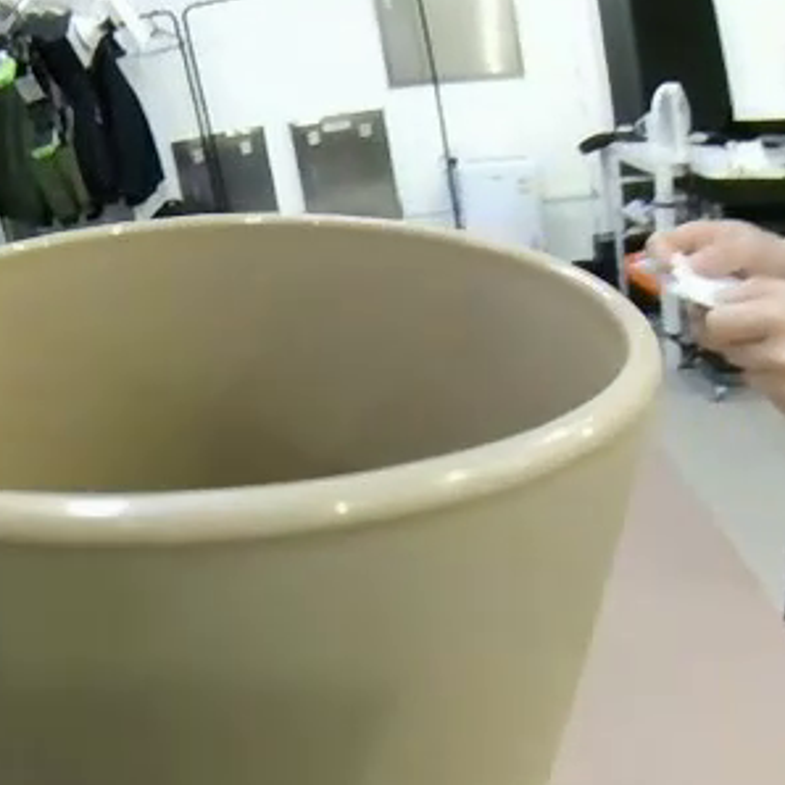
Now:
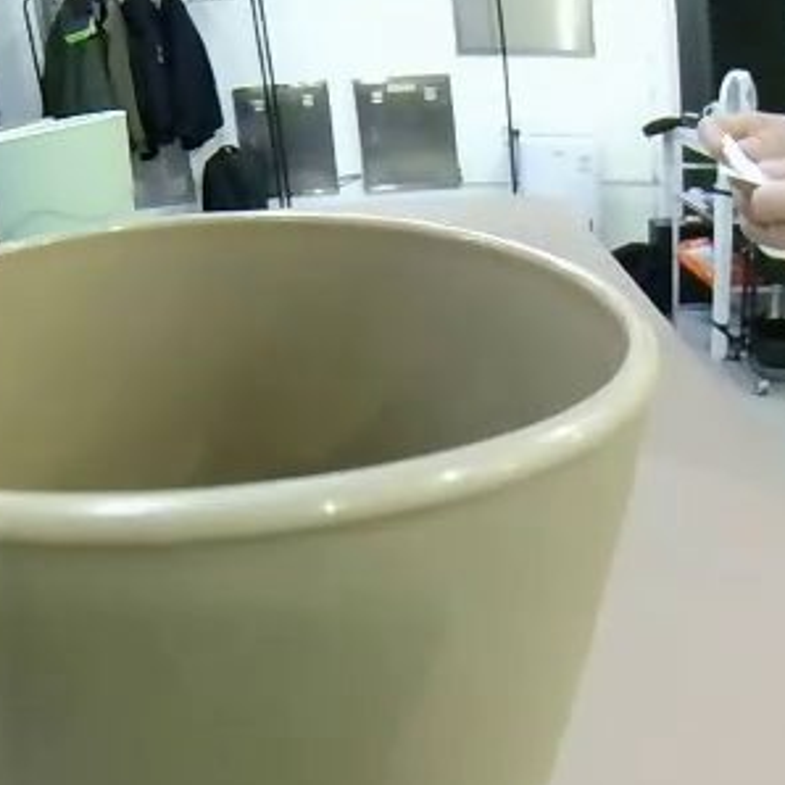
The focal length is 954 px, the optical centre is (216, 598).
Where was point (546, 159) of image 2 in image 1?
[485, 184]
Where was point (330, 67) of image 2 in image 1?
[265, 111]
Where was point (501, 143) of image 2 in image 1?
[439, 172]
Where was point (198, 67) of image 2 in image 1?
[136, 124]
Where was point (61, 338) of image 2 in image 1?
moved
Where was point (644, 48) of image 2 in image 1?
[572, 65]
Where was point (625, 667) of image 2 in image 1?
out of view
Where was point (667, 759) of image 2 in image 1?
out of view
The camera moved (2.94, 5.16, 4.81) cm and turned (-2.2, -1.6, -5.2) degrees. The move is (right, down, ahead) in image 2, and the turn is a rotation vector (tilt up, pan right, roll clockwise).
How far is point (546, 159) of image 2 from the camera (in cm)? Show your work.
Same point in image 1: (485, 184)
Lens distortion: too large to triangulate
Estimated depth ≈ 359.8 cm
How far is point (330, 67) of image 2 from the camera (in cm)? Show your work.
Same point in image 1: (265, 111)
Lens distortion: too large to triangulate
Estimated depth ≈ 371.5 cm
